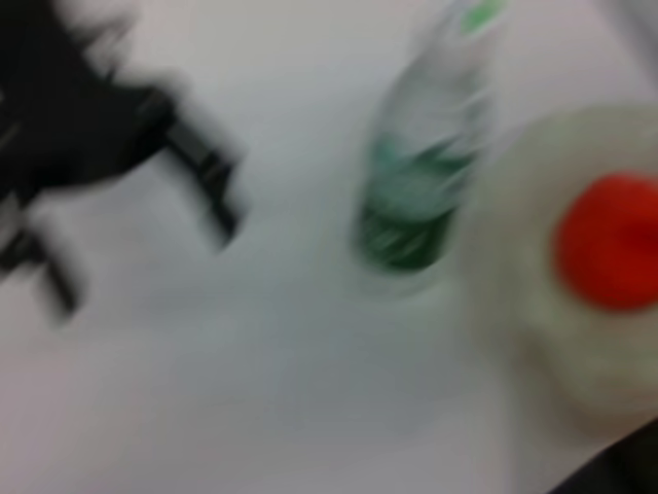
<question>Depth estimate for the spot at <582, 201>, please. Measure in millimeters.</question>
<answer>395 mm</answer>
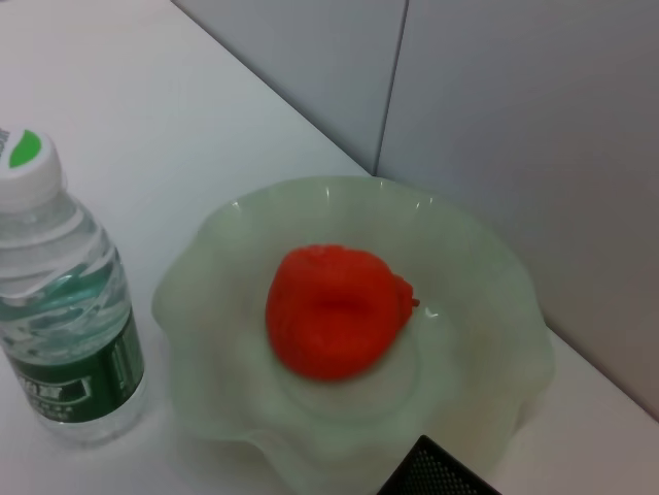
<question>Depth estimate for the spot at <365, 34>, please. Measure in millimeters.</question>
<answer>456 mm</answer>
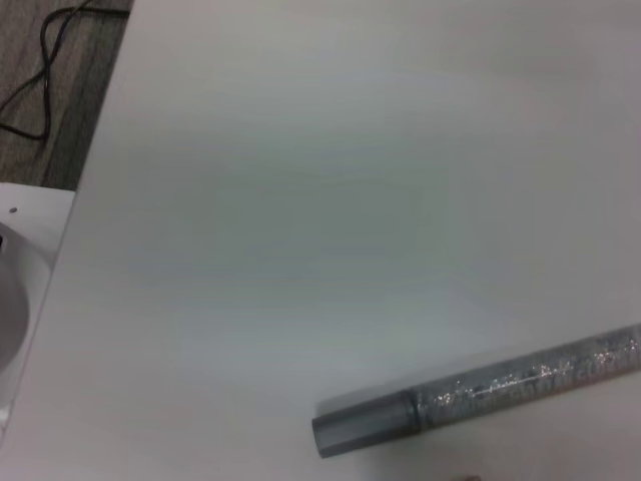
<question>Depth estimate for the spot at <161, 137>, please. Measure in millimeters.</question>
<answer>237 mm</answer>
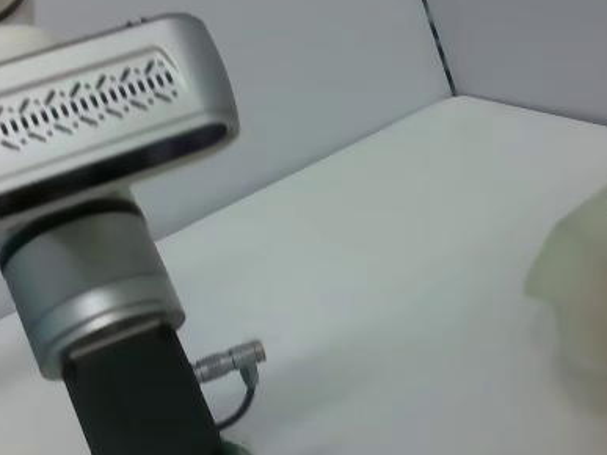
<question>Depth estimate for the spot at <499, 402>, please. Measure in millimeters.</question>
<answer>481 mm</answer>
